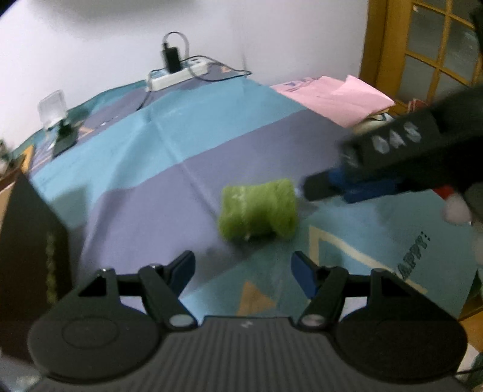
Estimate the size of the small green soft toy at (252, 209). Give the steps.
Real size ~ 6.5 cm
Opposite edges: (221, 210), (296, 208)
Apparent size = sqrt((296 - 221)**2 + (210 - 208)**2) = 75 px
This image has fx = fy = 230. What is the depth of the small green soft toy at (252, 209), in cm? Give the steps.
Depth = focal length * real size / apparent size = 230 * 6.5 / 75 = 19.9 cm
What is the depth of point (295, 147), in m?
0.294
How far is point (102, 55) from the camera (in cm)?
39.1
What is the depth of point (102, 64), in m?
0.409
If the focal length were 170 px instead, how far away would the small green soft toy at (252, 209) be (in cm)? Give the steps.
Depth = focal length * real size / apparent size = 170 * 6.5 / 75 = 14.7 cm
